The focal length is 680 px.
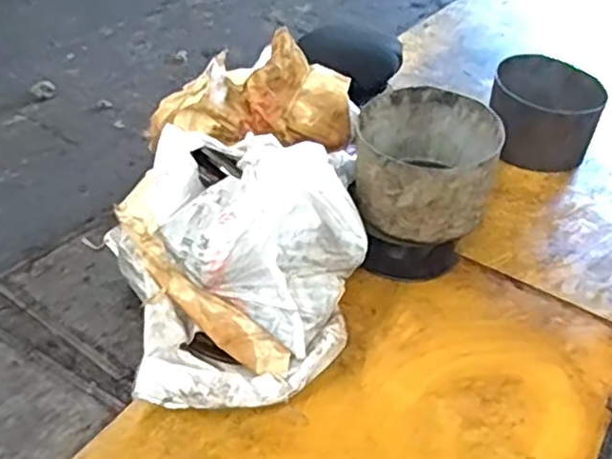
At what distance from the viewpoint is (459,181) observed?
4.052 feet

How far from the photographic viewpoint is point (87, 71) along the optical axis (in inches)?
76.46

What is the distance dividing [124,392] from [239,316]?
229 mm

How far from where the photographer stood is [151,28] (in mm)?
2171

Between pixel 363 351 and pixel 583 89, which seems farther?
pixel 583 89

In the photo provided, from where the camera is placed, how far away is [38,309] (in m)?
1.256

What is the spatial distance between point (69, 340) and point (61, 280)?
6.26 inches

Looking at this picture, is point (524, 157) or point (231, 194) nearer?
point (231, 194)

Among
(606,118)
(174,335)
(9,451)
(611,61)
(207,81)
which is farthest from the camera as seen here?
(611,61)

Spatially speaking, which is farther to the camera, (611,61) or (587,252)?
(611,61)

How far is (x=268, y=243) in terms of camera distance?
46.68 inches

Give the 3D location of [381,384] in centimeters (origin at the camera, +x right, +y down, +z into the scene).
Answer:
(13.3, 27.3, 119.1)

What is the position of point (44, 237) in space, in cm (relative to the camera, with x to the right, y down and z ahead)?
(-53.3, 1.7, 139.7)

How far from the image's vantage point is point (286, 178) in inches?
47.96

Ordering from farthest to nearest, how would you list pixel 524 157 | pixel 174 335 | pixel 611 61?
pixel 611 61 → pixel 524 157 → pixel 174 335

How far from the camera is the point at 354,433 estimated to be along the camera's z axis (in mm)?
1111

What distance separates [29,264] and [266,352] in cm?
52.6

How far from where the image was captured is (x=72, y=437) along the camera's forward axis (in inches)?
42.16

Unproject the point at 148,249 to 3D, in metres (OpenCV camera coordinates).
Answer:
(-0.277, 0.036, 1.199)

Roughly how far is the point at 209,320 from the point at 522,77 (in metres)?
1.079

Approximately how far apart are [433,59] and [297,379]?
4.275 feet

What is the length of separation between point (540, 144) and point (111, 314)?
3.617 ft

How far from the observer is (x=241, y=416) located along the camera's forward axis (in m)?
1.120
